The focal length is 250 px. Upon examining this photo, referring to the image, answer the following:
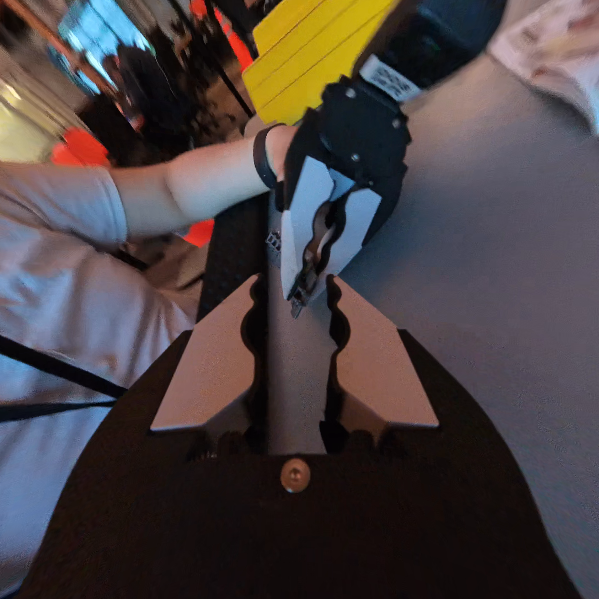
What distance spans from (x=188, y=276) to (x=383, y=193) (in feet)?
1.737

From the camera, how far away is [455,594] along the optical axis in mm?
37

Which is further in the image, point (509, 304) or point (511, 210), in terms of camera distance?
point (511, 210)

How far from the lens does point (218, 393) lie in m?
0.071

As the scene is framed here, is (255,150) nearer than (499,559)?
No

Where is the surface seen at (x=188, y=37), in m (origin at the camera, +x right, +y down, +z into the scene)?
(-1.617, -3.828, 3.694)

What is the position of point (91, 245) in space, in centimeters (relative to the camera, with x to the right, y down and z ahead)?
(-28.9, -7.5, 35.1)

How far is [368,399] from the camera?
69 mm

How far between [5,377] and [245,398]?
298 mm

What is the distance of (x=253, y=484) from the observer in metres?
0.049

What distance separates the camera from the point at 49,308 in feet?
0.872

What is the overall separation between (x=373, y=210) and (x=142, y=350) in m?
0.306

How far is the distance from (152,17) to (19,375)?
7.484 metres

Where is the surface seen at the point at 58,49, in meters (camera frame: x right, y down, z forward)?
(-4.253, -4.416, 4.474)

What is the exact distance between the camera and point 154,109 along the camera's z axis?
2.492 m

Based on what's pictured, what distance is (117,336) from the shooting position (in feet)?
0.984

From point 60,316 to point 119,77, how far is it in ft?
11.278

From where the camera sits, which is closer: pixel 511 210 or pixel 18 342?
pixel 511 210

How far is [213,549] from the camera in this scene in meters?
0.041

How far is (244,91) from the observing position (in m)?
3.421

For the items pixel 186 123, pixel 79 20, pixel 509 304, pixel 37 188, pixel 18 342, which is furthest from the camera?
pixel 79 20

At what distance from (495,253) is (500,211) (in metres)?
0.035

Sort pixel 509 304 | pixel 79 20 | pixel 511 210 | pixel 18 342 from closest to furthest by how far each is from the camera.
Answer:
pixel 509 304
pixel 511 210
pixel 18 342
pixel 79 20
